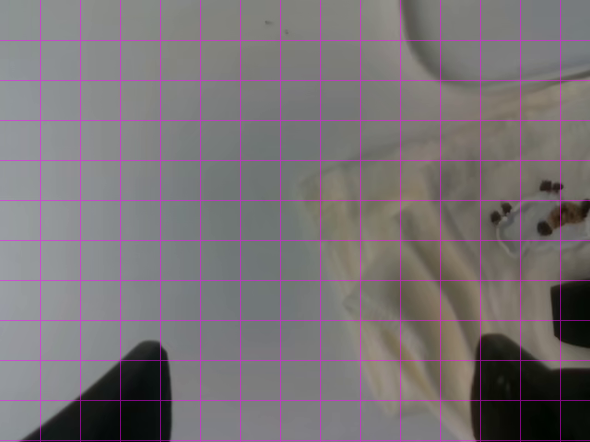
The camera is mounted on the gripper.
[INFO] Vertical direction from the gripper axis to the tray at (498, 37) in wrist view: Up.
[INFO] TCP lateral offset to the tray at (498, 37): Right by 11cm.
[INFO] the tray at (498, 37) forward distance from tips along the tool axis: 18cm.
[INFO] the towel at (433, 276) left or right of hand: Right.
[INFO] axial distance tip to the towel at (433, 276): 14cm.
